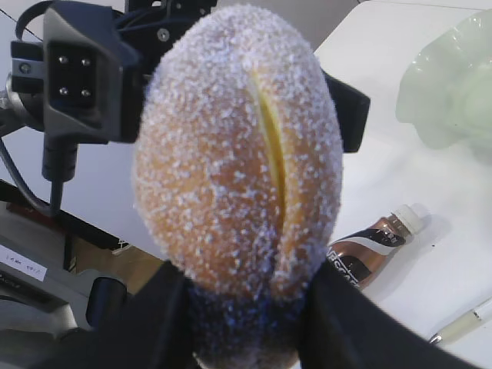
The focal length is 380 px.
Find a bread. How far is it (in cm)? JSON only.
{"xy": [236, 176], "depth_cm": 8.2}
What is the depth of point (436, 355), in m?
0.06
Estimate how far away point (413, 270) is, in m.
0.43
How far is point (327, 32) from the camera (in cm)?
94.9
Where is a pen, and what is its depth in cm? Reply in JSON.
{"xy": [472, 319], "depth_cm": 35.4}
